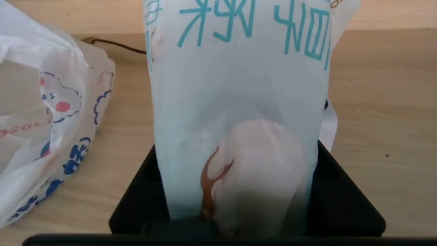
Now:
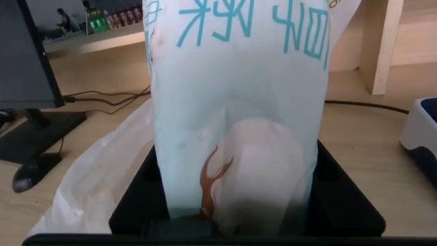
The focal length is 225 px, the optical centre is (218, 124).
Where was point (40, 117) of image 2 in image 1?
out of view
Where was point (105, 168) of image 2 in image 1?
out of view
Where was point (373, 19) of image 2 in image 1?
out of view
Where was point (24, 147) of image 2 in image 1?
out of view
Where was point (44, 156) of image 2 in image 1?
out of view
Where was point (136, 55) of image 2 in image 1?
out of view
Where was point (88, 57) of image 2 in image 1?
out of view
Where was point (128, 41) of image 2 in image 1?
out of view
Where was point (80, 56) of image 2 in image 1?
out of view
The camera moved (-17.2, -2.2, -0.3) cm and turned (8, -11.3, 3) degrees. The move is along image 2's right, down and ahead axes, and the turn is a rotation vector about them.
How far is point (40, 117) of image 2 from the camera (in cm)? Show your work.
Match in image 1: out of view, so can't triangulate
Estimated depth ~ 58.0 cm
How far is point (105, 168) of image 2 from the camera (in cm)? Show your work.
Match in image 1: out of view, so can't triangulate
Estimated depth ~ 28.7 cm
